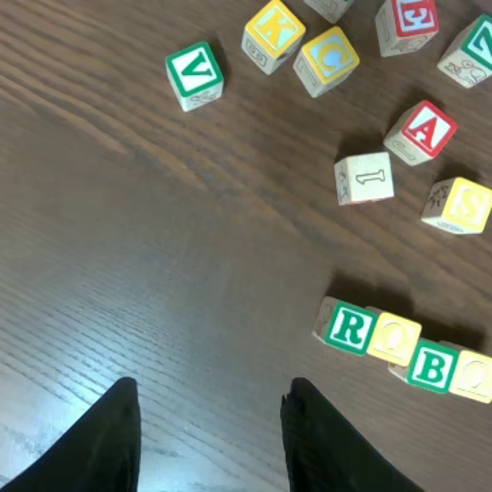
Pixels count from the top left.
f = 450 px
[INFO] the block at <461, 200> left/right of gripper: right
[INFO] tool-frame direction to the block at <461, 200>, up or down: down
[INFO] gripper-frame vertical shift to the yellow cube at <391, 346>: 12 centimetres down
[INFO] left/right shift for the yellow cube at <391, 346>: 12 centimetres to the right
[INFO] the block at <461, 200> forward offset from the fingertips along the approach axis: 21 centimetres
